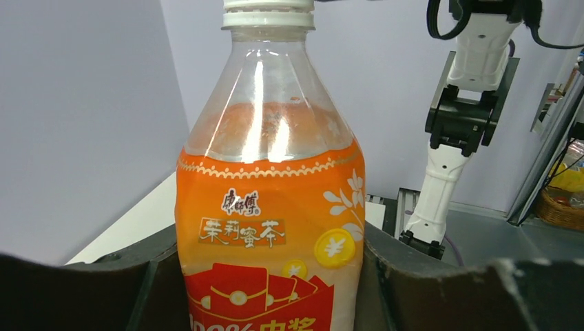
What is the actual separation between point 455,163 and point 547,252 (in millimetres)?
470

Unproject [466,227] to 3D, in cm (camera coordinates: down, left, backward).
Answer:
(15.3, -45.9, -77.0)

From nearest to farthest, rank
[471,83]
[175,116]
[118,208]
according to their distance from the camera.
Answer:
[471,83], [118,208], [175,116]

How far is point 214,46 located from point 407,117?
1.914ft

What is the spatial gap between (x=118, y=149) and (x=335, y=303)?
902 millimetres

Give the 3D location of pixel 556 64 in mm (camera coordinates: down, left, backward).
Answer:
(-231, -588, -652)

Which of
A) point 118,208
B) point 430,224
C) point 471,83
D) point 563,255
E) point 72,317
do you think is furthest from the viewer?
point 118,208

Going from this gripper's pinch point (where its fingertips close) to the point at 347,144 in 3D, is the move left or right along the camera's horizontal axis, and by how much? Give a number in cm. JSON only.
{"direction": "right", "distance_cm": 2.3}

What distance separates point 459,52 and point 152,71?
807 mm

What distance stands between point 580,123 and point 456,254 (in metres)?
0.381

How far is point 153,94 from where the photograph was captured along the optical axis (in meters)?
0.884

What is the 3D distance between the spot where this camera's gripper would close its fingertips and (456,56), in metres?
0.344

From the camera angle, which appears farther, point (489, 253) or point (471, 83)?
point (489, 253)

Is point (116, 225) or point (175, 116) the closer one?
point (116, 225)

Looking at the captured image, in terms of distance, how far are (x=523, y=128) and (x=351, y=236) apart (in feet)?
2.783

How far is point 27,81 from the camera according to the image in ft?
1.868

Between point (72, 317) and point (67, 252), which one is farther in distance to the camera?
point (67, 252)

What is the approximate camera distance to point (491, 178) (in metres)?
0.795

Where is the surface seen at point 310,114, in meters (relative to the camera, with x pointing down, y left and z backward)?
(-0.016, -0.006, -0.089)

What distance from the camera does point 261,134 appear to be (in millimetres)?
85

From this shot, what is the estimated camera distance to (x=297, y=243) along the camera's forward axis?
81 millimetres

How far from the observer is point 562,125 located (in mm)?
638

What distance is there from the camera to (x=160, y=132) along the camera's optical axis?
0.937 metres

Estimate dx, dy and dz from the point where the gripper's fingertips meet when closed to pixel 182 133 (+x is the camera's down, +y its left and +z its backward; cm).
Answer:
(-14.2, 37.4, -89.3)

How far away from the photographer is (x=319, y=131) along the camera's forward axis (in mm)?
88

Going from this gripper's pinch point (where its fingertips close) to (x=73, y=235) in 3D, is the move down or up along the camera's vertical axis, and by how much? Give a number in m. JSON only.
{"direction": "down", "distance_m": 0.144}

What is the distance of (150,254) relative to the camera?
82 millimetres
